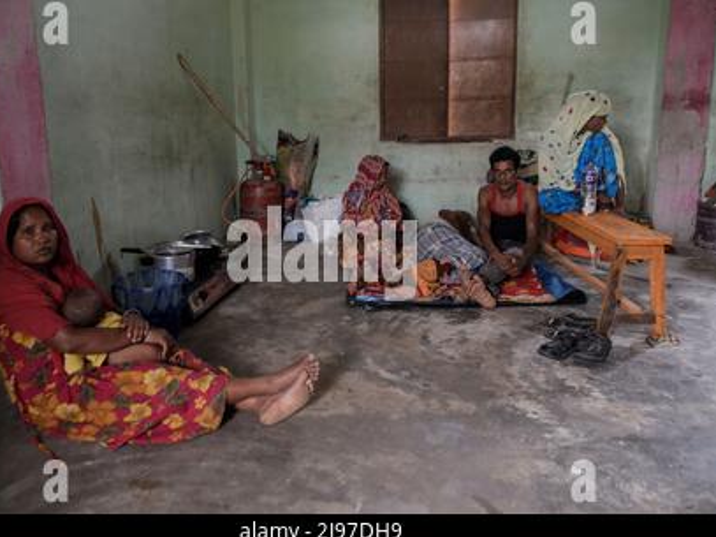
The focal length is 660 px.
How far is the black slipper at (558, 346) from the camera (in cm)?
377.3
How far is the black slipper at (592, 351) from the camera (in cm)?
366.2
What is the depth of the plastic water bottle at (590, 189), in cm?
481.2
